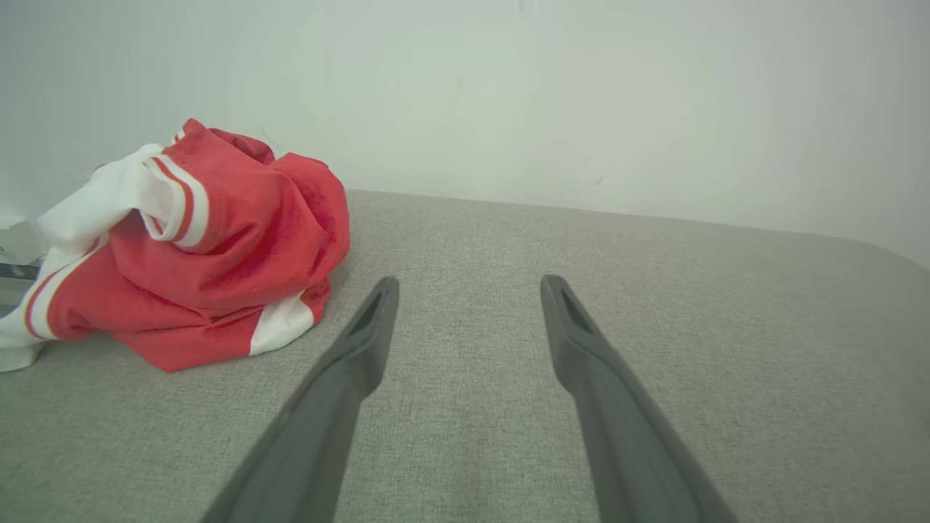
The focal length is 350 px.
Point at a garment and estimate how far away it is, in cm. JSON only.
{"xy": [198, 234], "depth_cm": 16.8}
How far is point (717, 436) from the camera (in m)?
0.200
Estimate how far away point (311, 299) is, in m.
0.240
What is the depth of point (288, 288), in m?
0.208
